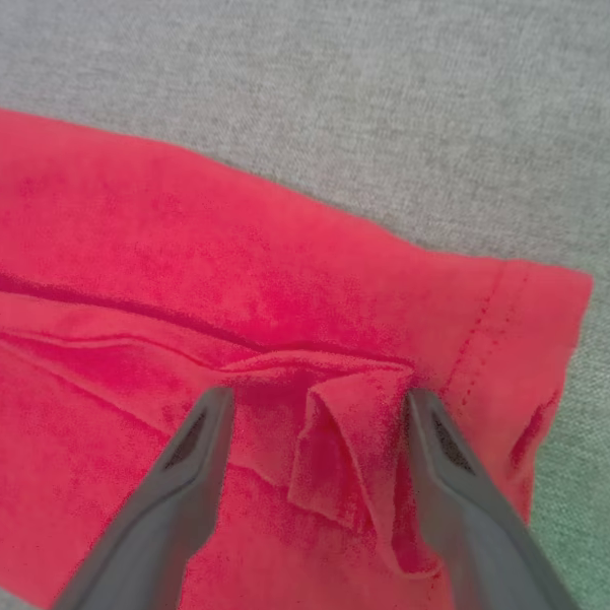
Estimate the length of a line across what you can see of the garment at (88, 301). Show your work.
Actual span ~ 13.5 cm
Edge pixels: (0, 584), (139, 139)
Span in pixels = sqrt((139 - 0)**2 + (584 - 139)**2) = 466 px
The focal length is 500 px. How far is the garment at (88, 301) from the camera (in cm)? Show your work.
Distance from the camera = focal length * actual span / span in pixels = 500 * 13.5 / 466 = 14.5 cm
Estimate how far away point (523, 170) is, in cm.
12.7
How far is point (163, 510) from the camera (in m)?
0.076
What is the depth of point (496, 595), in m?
0.063
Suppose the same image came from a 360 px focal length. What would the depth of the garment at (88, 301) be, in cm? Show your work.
Distance from the camera = focal length * actual span / span in pixels = 360 * 13.5 / 466 = 10.4 cm
